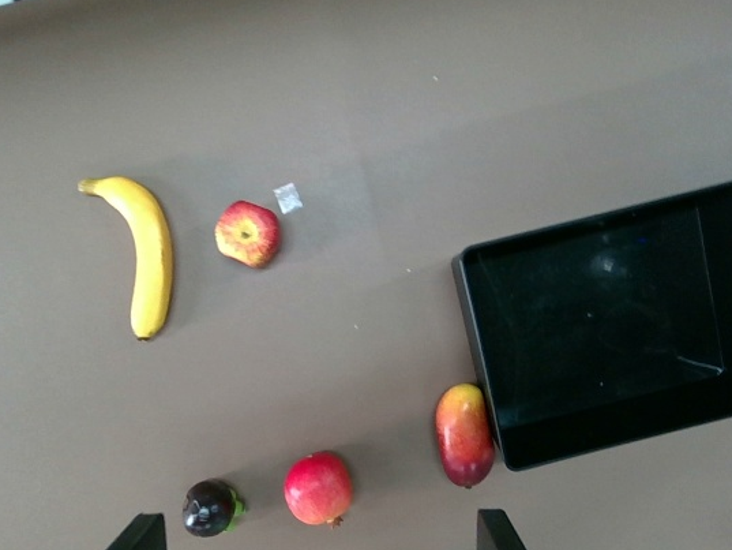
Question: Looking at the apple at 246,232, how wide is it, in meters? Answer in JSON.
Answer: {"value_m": 0.070}

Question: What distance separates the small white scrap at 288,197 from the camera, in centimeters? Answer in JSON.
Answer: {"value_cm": 60.8}

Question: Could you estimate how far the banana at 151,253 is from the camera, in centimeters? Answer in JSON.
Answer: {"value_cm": 58.4}

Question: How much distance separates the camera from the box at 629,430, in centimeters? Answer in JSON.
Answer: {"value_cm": 56.4}

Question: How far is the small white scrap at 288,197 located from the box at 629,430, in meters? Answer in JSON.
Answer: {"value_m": 0.456}

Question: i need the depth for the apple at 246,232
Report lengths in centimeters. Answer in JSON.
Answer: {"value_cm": 55.9}

